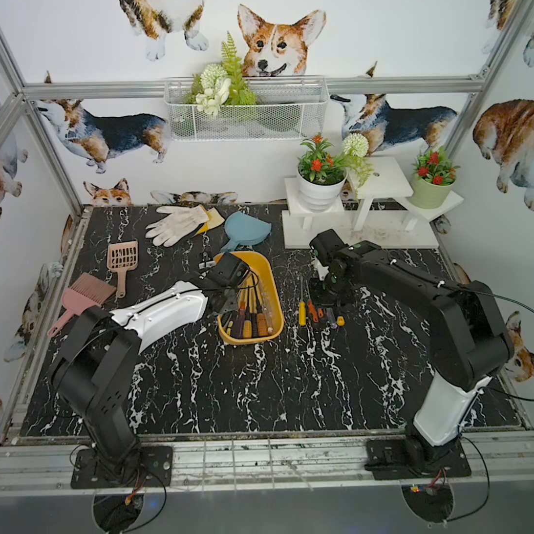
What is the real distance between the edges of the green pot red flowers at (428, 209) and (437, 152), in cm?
16.5
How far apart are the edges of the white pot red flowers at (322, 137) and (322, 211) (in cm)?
19.4
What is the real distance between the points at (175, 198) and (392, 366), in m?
0.83
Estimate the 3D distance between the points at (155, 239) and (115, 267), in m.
0.14
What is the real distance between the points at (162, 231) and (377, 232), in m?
0.67
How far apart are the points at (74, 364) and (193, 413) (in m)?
0.43
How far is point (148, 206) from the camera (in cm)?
126.4
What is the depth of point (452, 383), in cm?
51.5
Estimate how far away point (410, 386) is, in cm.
85.8
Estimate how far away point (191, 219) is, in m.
1.18
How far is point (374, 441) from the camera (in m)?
0.78
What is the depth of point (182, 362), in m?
0.90
